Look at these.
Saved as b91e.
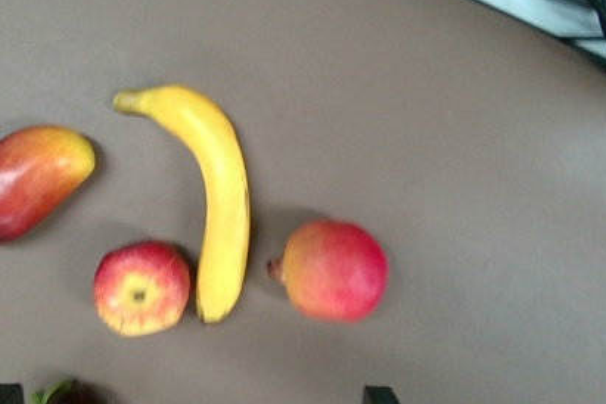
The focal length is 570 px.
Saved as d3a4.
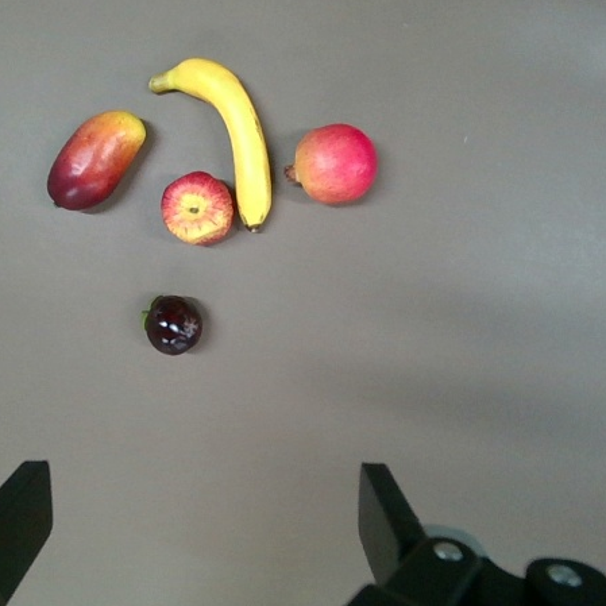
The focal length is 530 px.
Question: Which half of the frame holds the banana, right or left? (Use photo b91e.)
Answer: left

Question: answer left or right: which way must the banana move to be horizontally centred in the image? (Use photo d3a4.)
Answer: right

